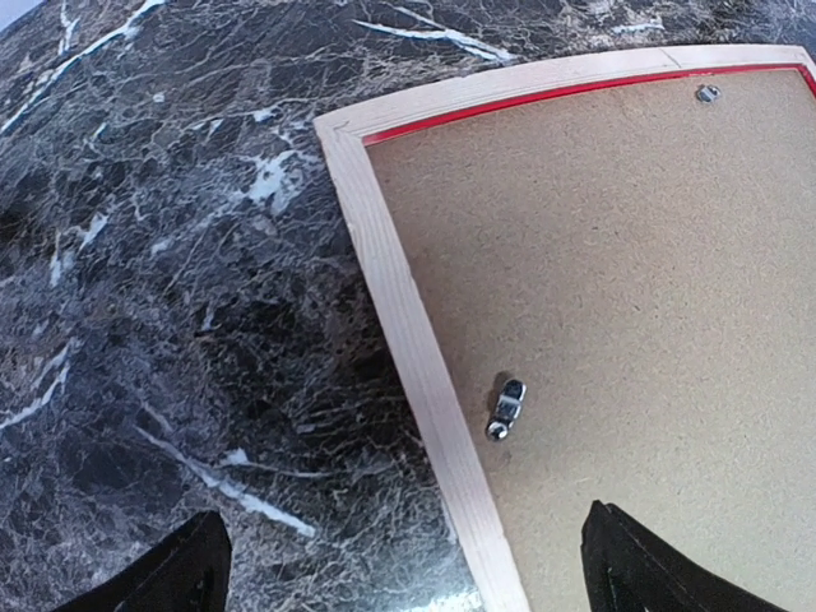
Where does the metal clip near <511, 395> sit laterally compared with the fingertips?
Around 3.8 centimeters to the right.
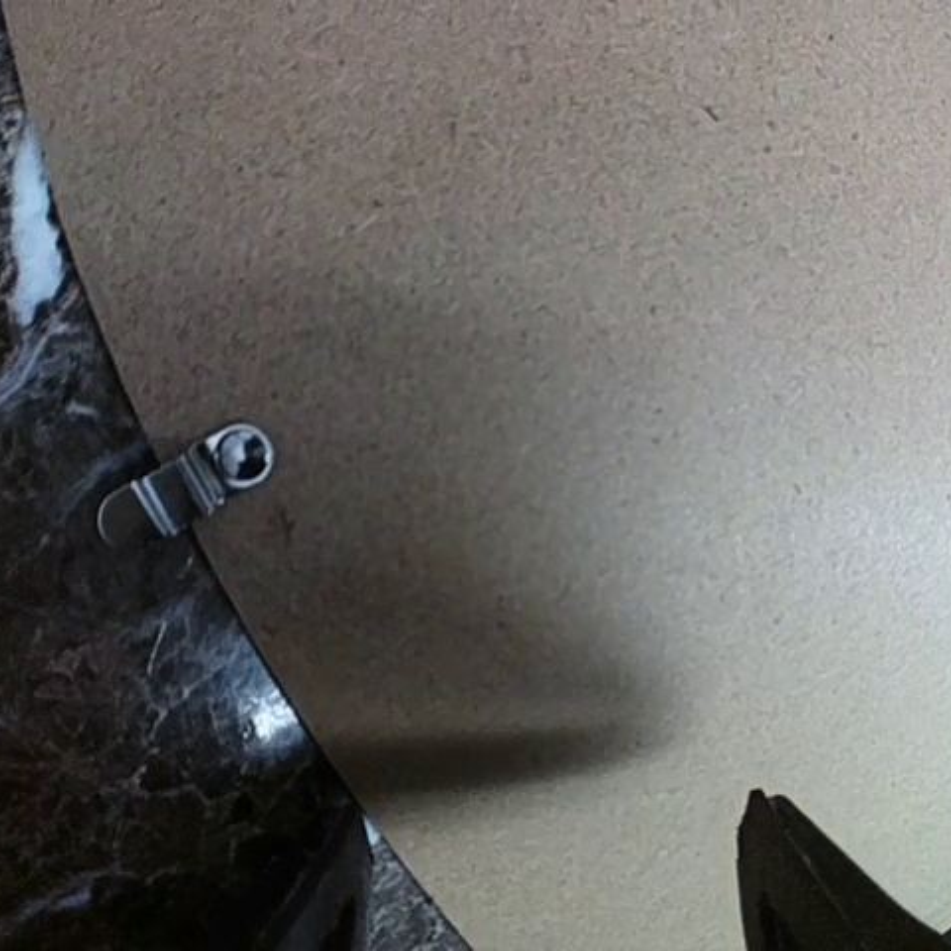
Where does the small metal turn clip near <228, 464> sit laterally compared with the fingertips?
Around 4.0 centimeters to the left.
